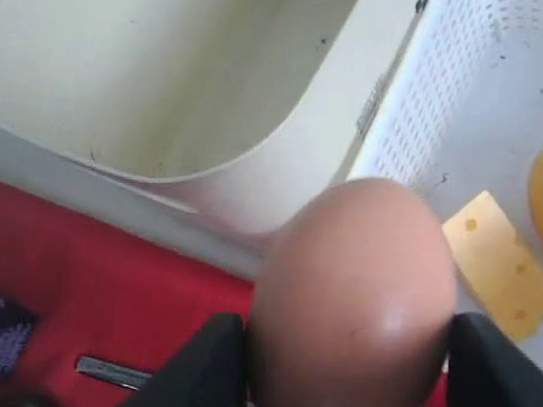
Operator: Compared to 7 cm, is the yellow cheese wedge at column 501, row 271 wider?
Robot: no
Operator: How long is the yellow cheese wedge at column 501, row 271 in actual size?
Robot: 6.7 cm
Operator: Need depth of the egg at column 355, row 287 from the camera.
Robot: 10.6 cm
